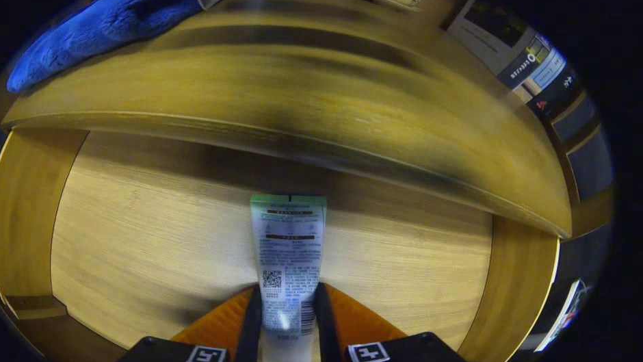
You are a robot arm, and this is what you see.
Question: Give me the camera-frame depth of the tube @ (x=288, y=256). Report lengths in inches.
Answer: 4.9 in.

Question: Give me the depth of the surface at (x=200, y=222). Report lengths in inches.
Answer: 5.7 in.

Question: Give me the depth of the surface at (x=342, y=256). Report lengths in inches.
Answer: 6.3 in.

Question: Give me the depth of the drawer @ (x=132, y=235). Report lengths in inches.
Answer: 5.0 in.

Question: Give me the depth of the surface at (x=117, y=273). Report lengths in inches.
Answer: 4.5 in.

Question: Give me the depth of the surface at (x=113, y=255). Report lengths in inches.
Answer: 4.6 in.

